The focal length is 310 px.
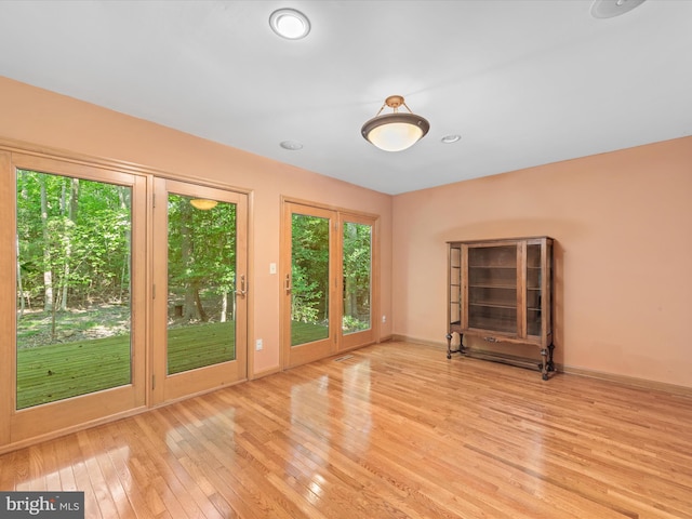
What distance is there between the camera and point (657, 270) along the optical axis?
3.35 m

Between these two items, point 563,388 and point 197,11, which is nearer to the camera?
point 197,11

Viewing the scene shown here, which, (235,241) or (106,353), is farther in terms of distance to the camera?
(235,241)

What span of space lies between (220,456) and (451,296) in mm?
3706

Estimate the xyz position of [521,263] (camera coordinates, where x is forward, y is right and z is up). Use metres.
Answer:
(3.84, 2.20, -0.05)

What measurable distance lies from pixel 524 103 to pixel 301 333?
11.5ft

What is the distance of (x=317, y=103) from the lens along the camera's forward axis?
2512mm

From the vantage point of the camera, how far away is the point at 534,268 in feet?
13.0

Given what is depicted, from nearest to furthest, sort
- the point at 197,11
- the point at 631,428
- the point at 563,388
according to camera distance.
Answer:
the point at 197,11 < the point at 631,428 < the point at 563,388

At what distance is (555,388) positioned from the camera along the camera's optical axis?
3355 mm

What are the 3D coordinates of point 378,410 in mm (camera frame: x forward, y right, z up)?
(2838, 305, -1394)

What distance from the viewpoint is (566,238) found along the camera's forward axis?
3.91 m

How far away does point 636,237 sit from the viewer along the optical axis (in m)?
3.47

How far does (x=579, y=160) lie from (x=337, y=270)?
11.3 ft

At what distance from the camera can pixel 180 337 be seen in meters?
3.08

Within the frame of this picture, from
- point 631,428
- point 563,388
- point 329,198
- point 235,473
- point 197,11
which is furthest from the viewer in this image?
point 329,198

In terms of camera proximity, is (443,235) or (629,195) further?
(443,235)

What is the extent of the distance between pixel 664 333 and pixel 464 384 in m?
2.18

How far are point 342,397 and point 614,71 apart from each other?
343cm

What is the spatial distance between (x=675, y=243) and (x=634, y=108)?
1663 mm

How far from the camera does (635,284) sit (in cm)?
347

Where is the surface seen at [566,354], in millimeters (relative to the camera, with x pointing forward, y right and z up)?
(3879, 2780, -1195)

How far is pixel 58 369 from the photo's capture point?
2.43 meters
